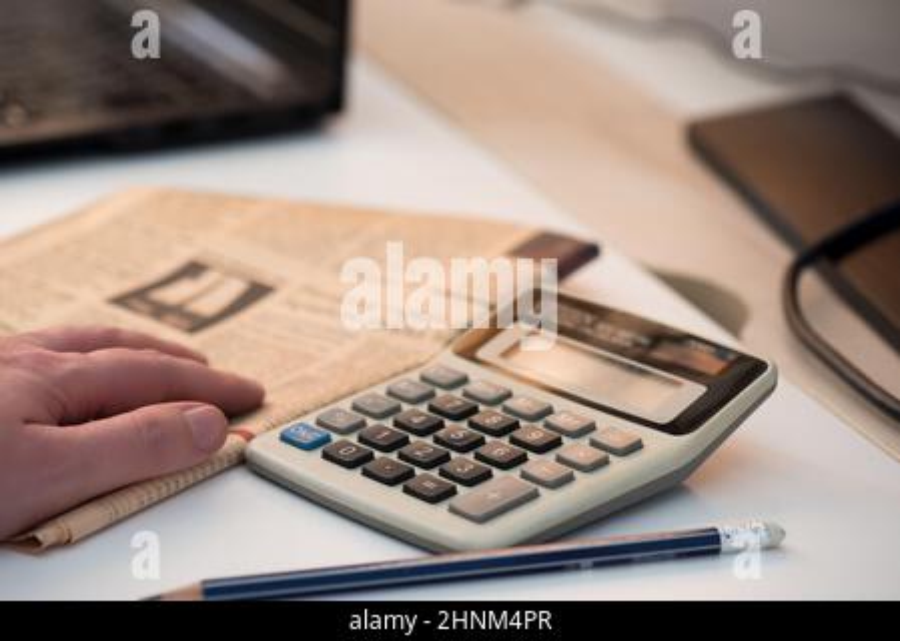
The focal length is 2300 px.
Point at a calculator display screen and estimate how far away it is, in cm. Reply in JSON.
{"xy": [596, 377], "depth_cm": 73.9}
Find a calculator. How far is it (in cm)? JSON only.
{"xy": [520, 429], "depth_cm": 71.0}
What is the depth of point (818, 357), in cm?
80.4
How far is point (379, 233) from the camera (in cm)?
87.3
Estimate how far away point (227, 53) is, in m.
1.022
